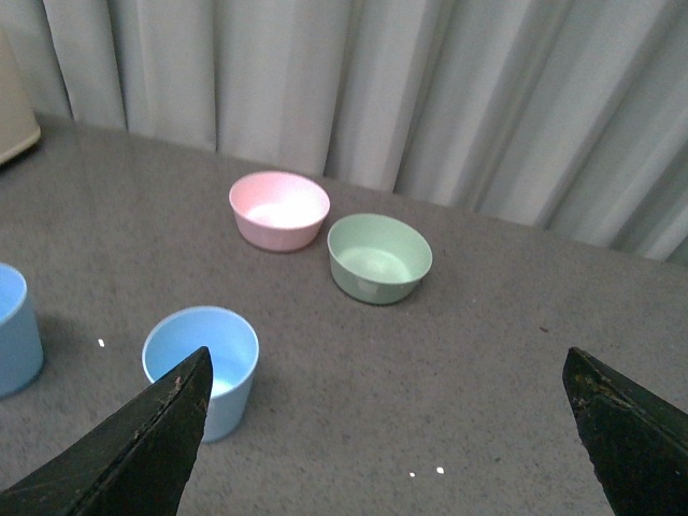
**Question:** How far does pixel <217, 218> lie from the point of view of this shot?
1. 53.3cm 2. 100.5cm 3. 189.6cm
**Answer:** 1.

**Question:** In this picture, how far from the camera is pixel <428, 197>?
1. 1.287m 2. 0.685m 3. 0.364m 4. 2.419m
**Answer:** 2.

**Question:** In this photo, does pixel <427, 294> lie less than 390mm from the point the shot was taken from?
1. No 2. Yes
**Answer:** 1.

